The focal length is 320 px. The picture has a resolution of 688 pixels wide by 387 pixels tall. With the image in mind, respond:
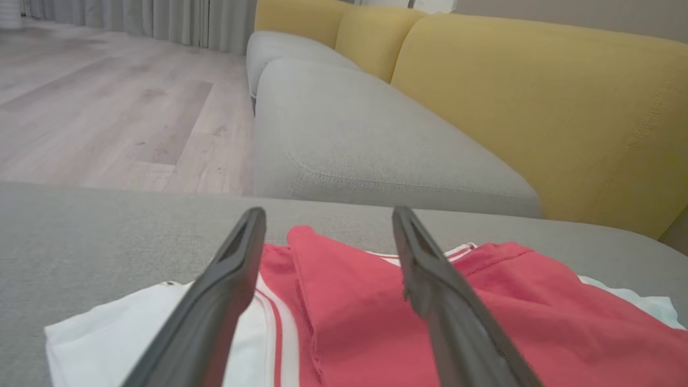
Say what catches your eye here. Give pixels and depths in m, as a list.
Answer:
- red cloth [352,308]: 0.173 m

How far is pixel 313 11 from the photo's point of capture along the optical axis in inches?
95.80

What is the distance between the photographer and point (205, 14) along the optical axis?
2.967 m

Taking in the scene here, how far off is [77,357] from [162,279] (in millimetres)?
63

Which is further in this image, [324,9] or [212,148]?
[324,9]

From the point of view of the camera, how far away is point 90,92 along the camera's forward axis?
1437mm

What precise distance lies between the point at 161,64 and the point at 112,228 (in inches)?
95.27

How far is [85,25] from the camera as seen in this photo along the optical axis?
273.8 cm

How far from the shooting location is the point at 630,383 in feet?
0.605

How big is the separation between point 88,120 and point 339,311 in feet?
4.828

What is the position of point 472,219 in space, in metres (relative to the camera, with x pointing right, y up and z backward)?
(0.162, -0.033, -0.413)

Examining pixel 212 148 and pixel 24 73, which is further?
pixel 24 73

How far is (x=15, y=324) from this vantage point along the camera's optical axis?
15.7 cm

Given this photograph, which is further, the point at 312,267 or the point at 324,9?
the point at 324,9

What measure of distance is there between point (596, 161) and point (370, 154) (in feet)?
1.501

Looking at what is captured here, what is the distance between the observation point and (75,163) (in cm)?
92.1

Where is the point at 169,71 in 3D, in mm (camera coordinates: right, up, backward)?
(-1152, 807, -2040)

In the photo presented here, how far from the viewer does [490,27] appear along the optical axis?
100.7cm
